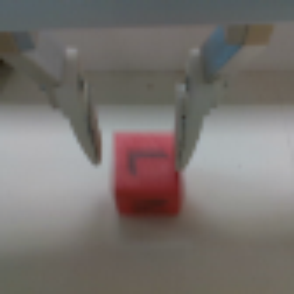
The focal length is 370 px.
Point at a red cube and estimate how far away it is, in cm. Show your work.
Location: (148, 180)
Endpoints: (148, 134), (148, 211)
Size in pixels = 211 − 134 = 77 px
Real size ≈ 4.1 cm
Distance = focal length × real size / size in pixels = 370 × 4.1 / 77 = 19.7 cm
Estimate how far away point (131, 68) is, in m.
0.29
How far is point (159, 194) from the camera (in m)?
0.19
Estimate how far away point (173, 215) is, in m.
0.20
